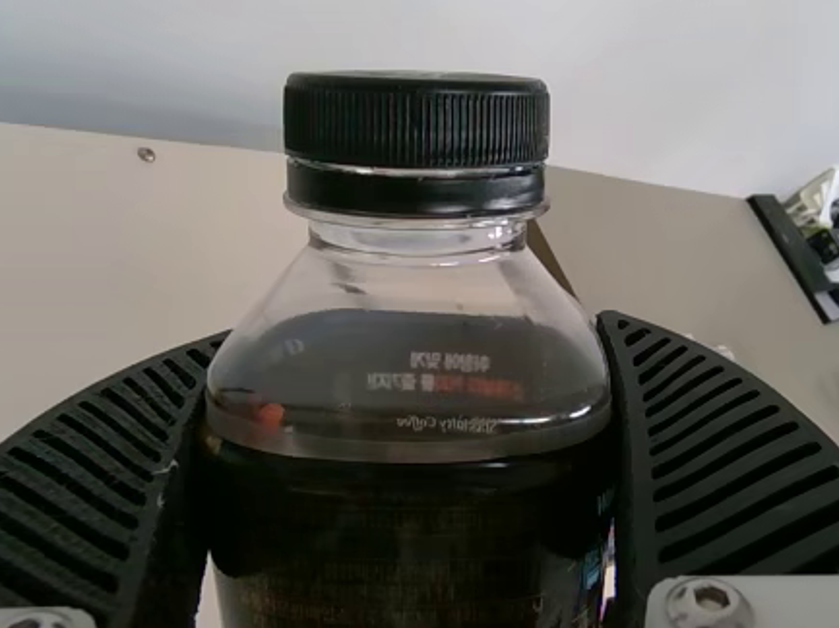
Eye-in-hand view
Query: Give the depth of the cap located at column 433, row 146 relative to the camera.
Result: Maybe 3.8 in.
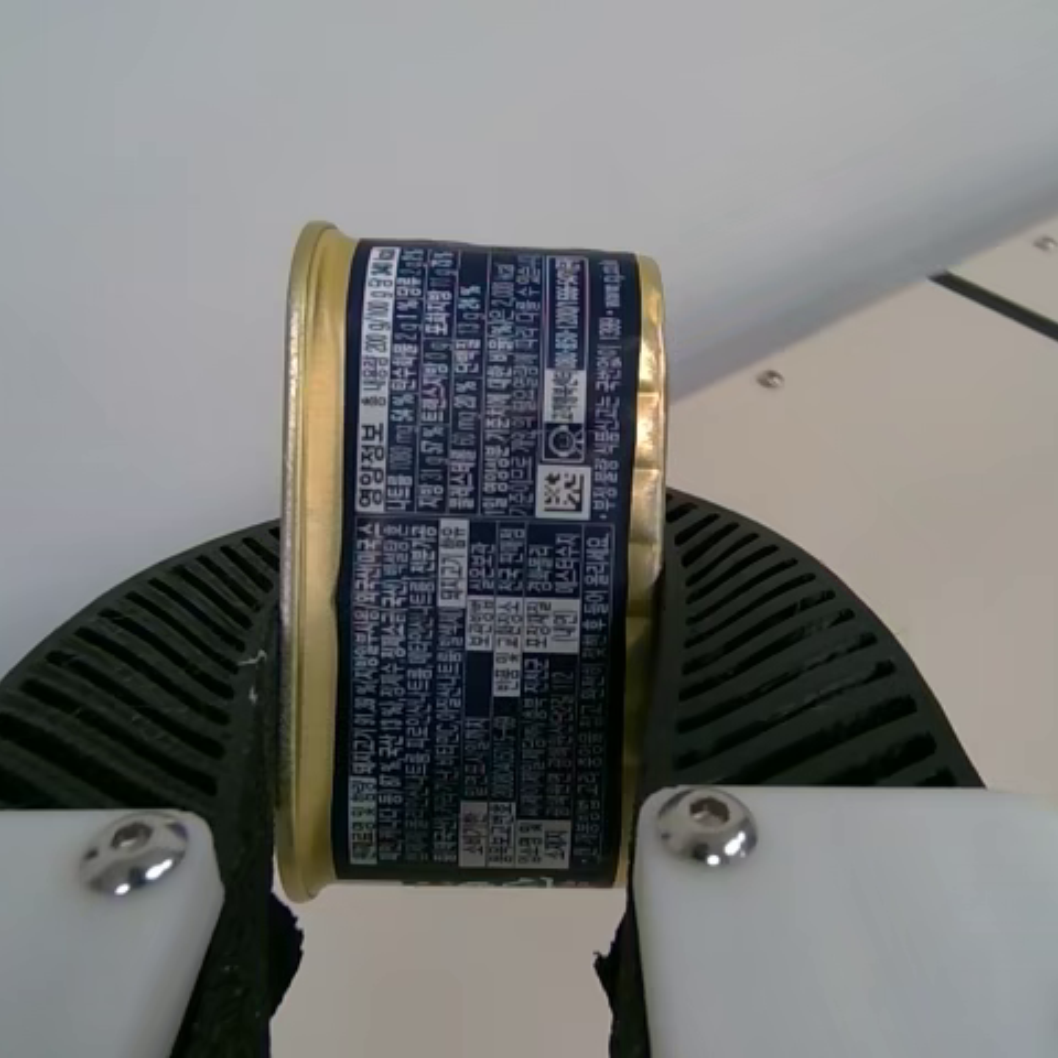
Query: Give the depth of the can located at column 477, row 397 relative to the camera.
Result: Maybe 4.2 in.
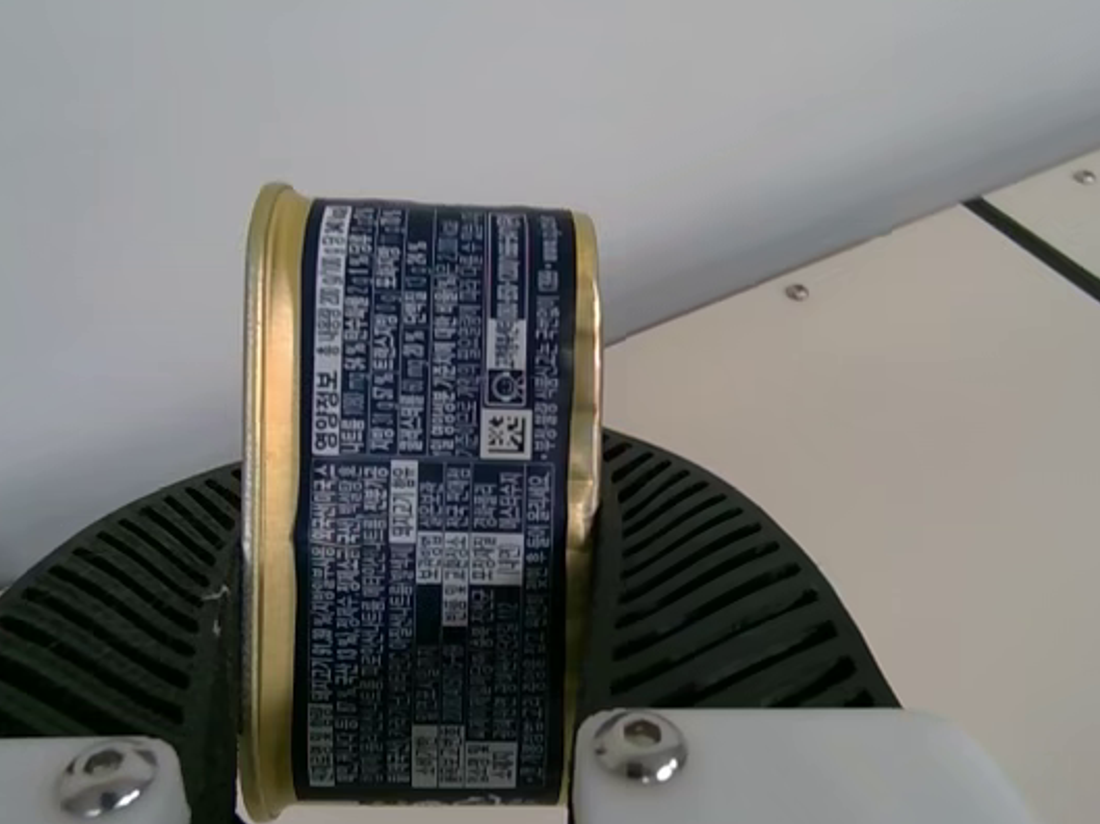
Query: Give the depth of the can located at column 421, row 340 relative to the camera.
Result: Maybe 4.1 in.
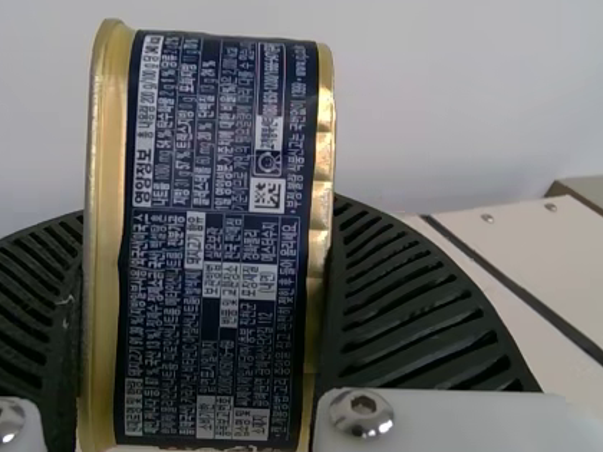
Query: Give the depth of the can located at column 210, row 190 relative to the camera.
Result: Maybe 4.1 in.
